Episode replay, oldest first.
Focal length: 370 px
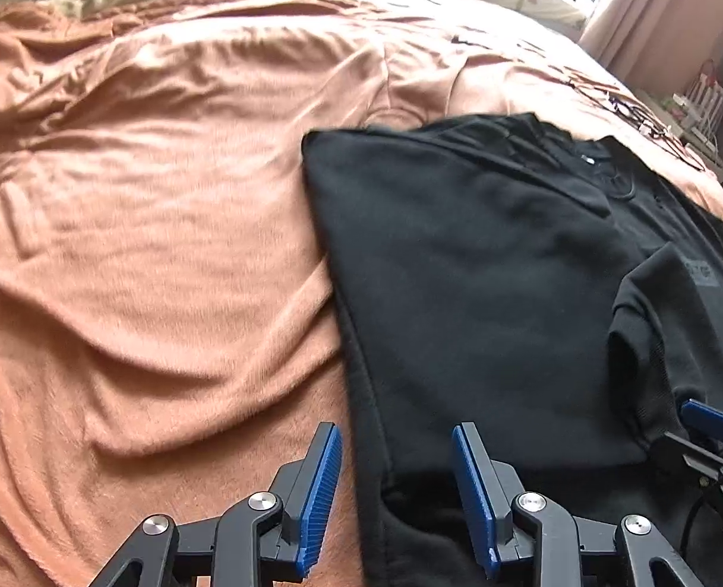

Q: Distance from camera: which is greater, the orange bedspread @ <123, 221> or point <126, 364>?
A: orange bedspread @ <123, 221>
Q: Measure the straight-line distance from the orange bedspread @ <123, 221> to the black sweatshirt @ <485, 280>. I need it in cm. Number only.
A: 22.2
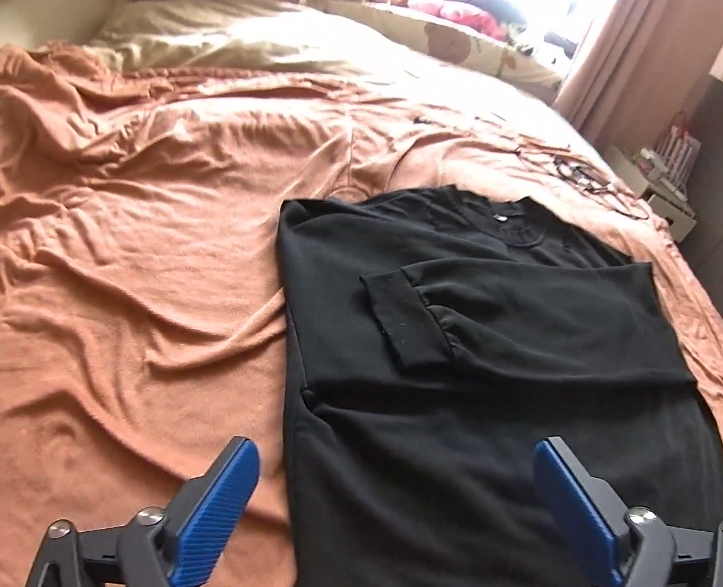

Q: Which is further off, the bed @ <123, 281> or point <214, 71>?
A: point <214, 71>
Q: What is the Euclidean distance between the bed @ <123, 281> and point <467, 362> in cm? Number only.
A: 33.1
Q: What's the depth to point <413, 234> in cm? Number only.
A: 40.0
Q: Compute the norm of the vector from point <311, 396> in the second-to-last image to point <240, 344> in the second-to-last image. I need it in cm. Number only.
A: 4.1
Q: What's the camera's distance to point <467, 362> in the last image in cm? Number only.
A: 29.0
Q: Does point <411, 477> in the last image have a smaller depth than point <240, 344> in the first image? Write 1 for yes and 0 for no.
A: 0
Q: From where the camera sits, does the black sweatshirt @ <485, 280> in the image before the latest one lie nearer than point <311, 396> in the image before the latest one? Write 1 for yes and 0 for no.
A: 0
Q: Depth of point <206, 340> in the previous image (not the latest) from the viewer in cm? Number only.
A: 15.6
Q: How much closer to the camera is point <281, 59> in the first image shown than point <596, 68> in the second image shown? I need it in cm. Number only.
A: 76.4
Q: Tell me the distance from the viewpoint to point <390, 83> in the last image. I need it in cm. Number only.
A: 80.2
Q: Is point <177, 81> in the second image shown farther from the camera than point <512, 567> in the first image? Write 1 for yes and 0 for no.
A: 1
